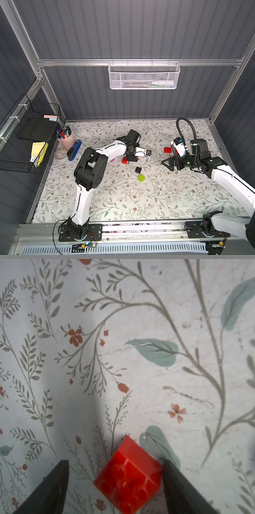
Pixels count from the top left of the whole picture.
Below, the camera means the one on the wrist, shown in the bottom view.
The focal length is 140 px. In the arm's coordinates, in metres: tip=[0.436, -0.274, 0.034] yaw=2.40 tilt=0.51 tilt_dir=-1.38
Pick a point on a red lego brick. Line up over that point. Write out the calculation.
Red lego brick: at (128, 482)
Going straight down, the gripper lands at: (113, 466)
Gap right in the image ≈ 0.011 m
Gap up in the image ≈ -0.003 m
Image right, in the arm's axes = (cos(yaw), sin(yaw)) = (cos(2.40), sin(2.40)) = (-0.737, 0.675)
Image up, in the arm's axes = (-sin(yaw), cos(yaw)) = (-0.675, -0.737)
Move = gap right × image right + gap up × image up = 0.011 × (-0.737, 0.675) + (-0.003) × (-0.675, -0.737) = (-0.006, 0.010) m
Goal = tip + move = (0.436, -0.274) + (-0.006, 0.010) = (0.430, -0.264) m
Distance to move = √((-0.006)² + 0.010²) = 0.012 m
Lined up already (within 0.02 m)? 0.012 < 0.02, so yes
